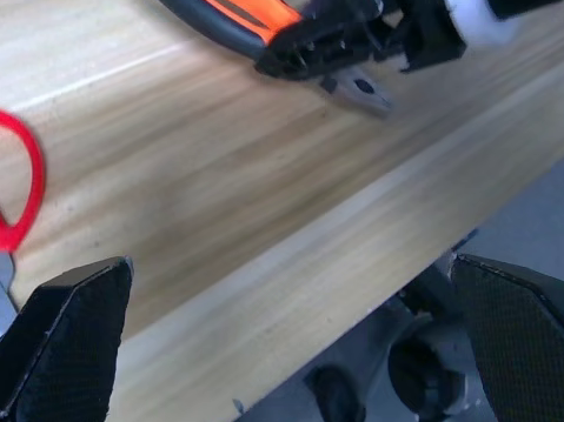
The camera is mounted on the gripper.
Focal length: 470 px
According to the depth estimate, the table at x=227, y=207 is 0.234 m from the camera.
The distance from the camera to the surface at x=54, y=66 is 0.254 m.
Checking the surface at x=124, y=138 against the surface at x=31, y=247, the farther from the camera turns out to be the surface at x=124, y=138.
